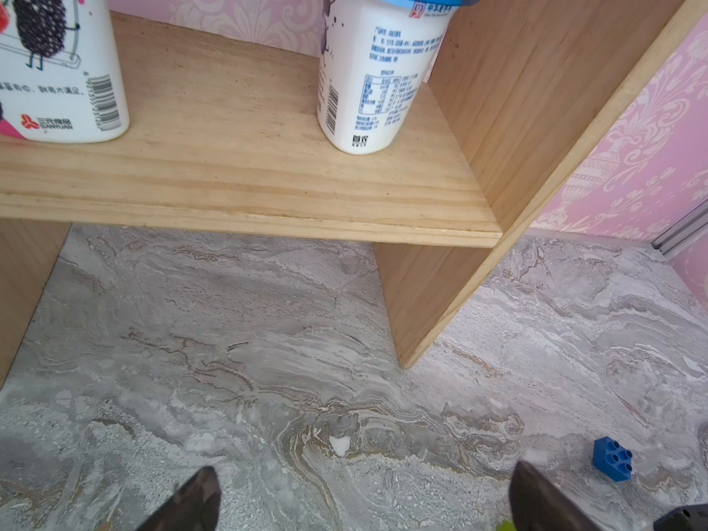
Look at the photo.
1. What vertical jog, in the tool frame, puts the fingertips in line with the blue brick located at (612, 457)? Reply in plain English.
The TCP, moving up or down in the gripper's own frame to center on the blue brick located at (612, 457), needs to go 24.1 cm down.
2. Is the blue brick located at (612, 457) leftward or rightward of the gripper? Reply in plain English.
Horizontally, the blue brick located at (612, 457) is offset from the gripper to the right.
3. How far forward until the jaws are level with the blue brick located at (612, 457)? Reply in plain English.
Counting only the direction the gripper points, the blue brick located at (612, 457) is ahead of the jaw tips by 19.4 cm.
